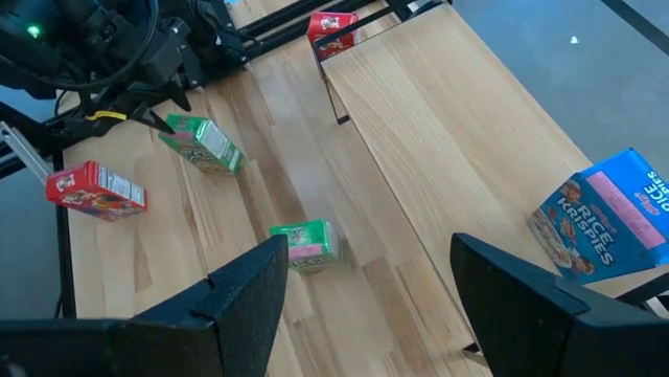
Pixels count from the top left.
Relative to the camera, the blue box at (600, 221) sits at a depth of 22.8 cm.
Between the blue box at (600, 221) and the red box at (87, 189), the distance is 61.2 cm.
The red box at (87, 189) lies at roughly 49.4 cm from the camera.
